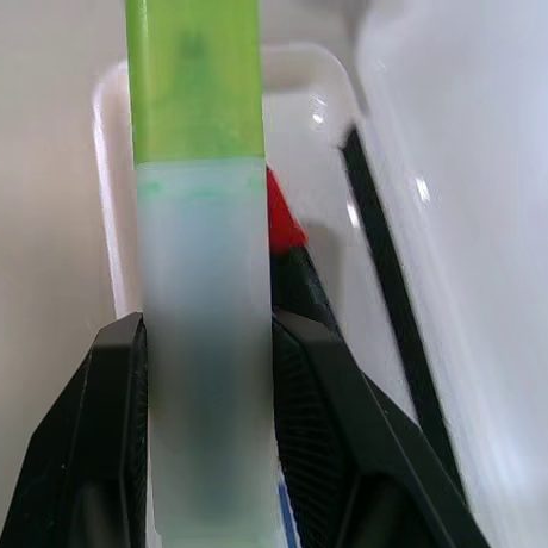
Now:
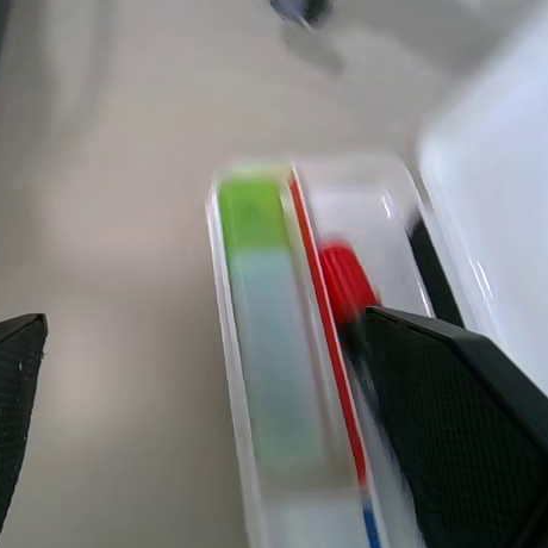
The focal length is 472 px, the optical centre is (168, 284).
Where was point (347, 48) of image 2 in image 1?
out of view
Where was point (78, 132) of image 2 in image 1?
out of view
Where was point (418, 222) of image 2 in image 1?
[352, 128]
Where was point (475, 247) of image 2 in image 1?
[415, 157]
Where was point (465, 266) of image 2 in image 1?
[401, 181]
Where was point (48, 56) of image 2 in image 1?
out of view
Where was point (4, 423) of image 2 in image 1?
on the gripper
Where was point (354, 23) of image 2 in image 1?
out of view
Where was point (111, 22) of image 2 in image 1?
out of view
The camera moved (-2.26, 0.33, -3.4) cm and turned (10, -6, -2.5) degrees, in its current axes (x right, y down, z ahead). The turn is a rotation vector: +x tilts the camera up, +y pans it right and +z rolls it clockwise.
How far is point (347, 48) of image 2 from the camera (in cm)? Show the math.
Same point in image 1: out of view, so can't triangulate
Depth ≈ 25.3 cm
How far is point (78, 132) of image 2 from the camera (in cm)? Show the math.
Same point in image 1: out of view, so can't triangulate
Depth ≈ 24.5 cm
